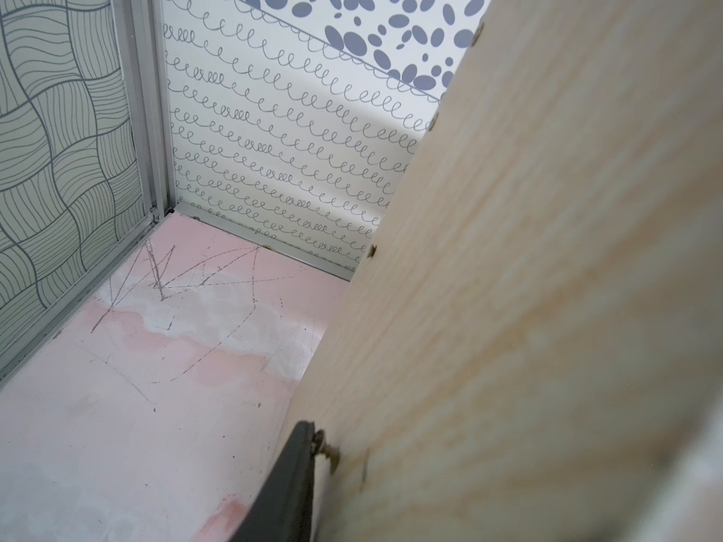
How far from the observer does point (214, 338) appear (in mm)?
349

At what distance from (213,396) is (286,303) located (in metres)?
0.14

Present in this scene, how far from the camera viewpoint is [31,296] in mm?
318

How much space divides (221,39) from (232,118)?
8.0 cm

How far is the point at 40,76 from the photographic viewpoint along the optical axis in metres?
0.25

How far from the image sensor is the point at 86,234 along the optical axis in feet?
1.19

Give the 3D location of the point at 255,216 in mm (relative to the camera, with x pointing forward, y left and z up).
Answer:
(474, 167, 81)

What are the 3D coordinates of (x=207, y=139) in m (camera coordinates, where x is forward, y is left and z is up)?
(0.402, 0.208, 0.165)

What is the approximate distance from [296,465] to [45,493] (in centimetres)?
30.2

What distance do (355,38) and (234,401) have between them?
1.223 feet

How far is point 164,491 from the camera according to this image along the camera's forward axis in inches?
10.14

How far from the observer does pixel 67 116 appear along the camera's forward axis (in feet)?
0.94

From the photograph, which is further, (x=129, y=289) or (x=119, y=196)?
(x=119, y=196)

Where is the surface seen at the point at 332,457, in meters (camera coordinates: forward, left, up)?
(0.107, 0.010, -0.061)

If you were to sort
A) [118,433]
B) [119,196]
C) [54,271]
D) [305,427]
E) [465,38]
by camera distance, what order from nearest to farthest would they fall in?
[305,427] < [118,433] < [465,38] < [54,271] < [119,196]

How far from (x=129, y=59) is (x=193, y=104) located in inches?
2.72

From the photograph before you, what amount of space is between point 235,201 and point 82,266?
0.665 ft

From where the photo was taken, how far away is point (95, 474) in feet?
0.81

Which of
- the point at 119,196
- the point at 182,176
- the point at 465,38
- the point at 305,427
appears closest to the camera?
the point at 305,427

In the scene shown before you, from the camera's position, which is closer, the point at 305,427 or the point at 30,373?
the point at 305,427

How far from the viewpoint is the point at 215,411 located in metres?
0.31

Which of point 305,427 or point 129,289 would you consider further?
point 129,289

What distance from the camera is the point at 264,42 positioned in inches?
12.55
